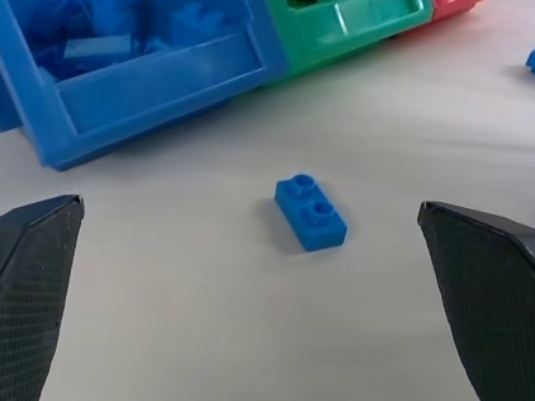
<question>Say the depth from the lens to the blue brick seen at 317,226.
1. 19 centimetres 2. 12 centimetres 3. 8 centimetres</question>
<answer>1.</answer>
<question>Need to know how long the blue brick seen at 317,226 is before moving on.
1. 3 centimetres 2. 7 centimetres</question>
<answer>1.</answer>
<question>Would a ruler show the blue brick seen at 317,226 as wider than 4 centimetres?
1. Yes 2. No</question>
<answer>2.</answer>
